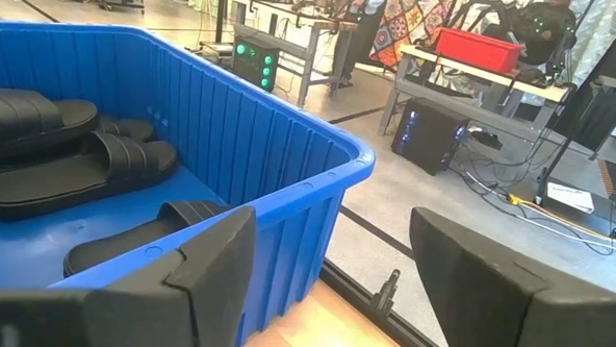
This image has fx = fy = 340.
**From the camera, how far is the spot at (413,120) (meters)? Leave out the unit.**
2.87

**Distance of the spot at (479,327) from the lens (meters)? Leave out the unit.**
0.07

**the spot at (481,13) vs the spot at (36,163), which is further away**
spot at (481,13)

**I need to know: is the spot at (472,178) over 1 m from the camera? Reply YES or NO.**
YES

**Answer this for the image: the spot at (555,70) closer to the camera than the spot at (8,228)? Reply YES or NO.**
NO

